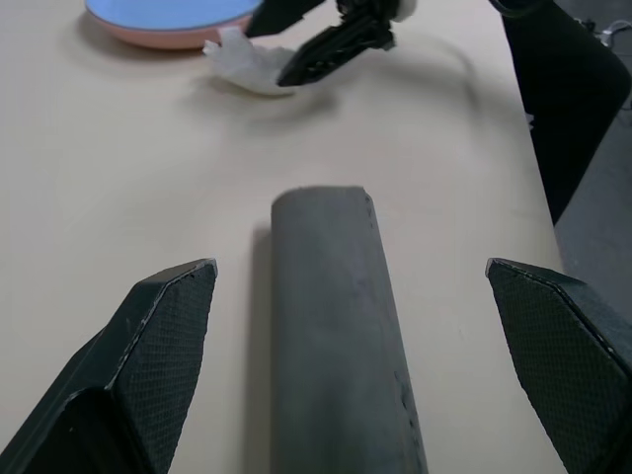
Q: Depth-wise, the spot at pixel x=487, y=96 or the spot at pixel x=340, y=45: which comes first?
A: The spot at pixel x=340, y=45
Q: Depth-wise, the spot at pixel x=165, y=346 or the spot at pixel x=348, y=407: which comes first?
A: The spot at pixel x=165, y=346
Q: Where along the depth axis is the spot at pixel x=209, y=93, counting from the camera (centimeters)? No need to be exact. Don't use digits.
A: Thirty-three centimetres
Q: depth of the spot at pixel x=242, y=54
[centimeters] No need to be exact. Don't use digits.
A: Thirty-two centimetres
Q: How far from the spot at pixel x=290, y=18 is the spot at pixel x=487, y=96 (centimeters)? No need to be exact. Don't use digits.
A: Eighteen centimetres
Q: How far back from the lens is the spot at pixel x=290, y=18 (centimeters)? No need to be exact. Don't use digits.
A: Thirty centimetres
